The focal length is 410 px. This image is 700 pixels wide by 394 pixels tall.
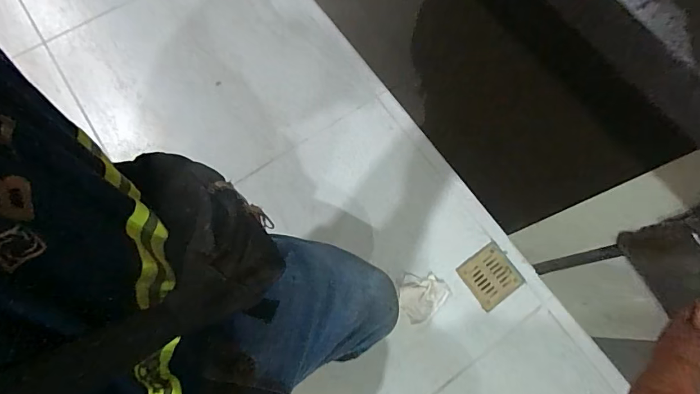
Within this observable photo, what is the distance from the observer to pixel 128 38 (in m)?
1.087

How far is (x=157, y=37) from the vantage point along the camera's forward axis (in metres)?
1.099

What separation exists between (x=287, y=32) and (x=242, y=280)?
847 mm

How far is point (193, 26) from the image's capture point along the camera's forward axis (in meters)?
1.116

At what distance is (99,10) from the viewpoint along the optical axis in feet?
3.637

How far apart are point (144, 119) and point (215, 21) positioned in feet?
1.118

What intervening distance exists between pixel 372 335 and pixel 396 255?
0.279m

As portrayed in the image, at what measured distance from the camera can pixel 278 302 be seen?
553 mm

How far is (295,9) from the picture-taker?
3.580ft

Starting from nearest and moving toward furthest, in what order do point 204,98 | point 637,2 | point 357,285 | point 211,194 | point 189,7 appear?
point 637,2 < point 211,194 < point 357,285 < point 204,98 < point 189,7

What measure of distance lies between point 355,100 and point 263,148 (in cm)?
25.8

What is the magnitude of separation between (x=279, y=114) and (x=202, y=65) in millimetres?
274

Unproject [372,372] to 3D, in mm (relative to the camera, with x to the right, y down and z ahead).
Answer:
(47, 357, 833)

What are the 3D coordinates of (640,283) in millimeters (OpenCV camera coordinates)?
(138, 41, 190)

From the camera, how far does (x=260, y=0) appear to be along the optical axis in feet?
3.637

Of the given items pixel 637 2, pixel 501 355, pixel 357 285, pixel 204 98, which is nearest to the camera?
pixel 637 2

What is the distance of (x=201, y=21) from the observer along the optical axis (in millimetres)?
1117

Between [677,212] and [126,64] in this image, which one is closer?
[677,212]

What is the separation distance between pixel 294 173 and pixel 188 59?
1.462ft

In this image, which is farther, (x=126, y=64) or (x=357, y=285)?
(x=126, y=64)

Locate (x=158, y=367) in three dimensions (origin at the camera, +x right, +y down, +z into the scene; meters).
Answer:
(-0.161, 0.143, 0.348)

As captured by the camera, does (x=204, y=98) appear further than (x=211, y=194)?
Yes

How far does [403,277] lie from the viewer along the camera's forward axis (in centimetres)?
87.9
